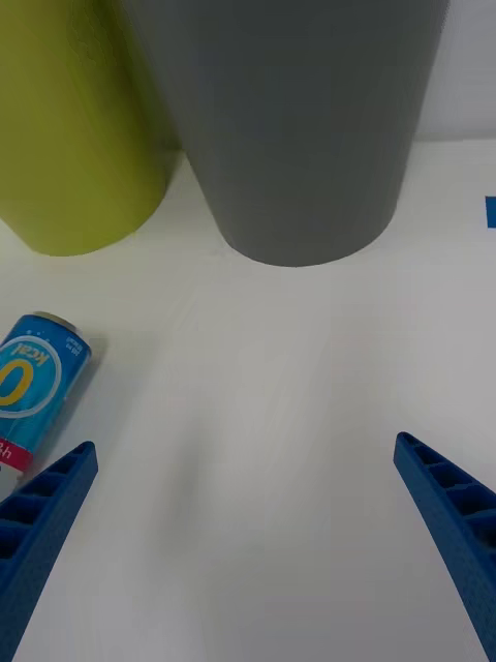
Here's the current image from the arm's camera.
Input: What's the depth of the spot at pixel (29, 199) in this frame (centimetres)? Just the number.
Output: 31.1
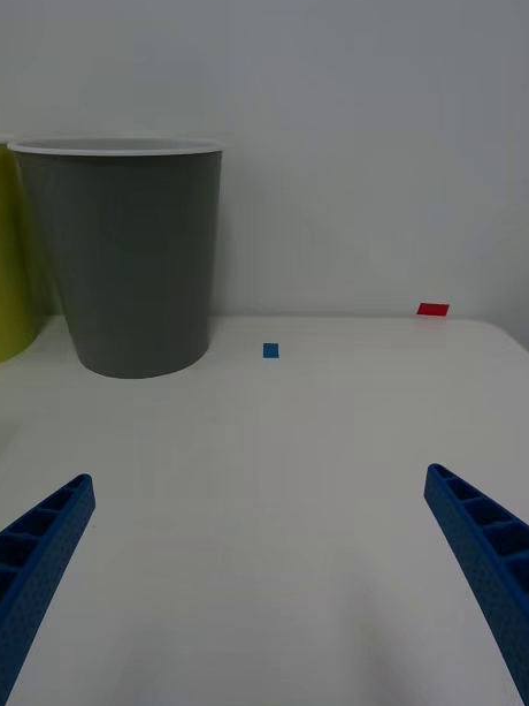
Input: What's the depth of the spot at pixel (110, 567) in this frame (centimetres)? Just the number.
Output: 28.7
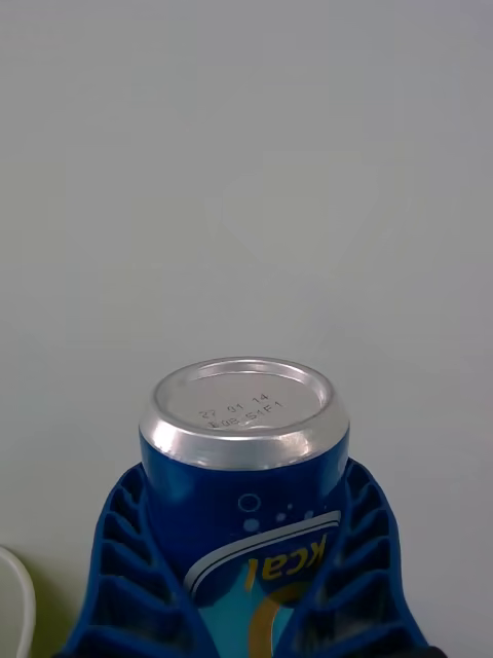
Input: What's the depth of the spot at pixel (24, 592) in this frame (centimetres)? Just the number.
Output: 26.3
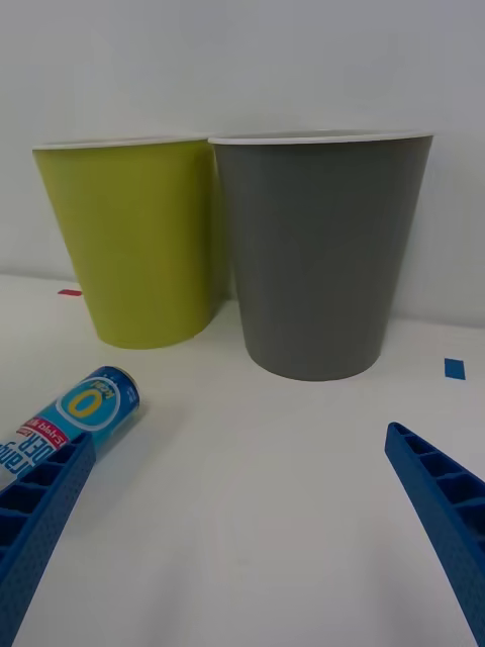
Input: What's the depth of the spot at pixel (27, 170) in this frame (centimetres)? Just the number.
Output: 63.1
